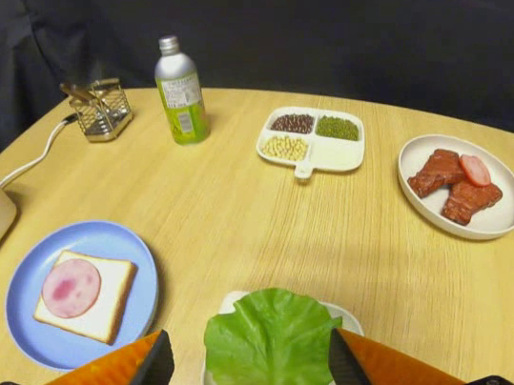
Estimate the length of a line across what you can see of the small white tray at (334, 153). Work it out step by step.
True size ≈ 16.1 cm
Opposite edges: (257, 138), (363, 150)
Size in pixels = √((363 - 257)² + (150 - 138)²) = 107 px
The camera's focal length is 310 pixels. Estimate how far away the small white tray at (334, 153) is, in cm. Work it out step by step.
Depth = focal length × true size / size in pixels = 310 × 16.1 / 107 = 46.6 cm
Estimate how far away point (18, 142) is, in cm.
60.1
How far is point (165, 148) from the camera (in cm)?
50.2
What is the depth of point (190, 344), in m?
0.27
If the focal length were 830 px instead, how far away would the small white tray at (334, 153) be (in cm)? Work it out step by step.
Depth = focal length × true size / size in pixels = 830 × 16.1 / 107 = 124.9 cm
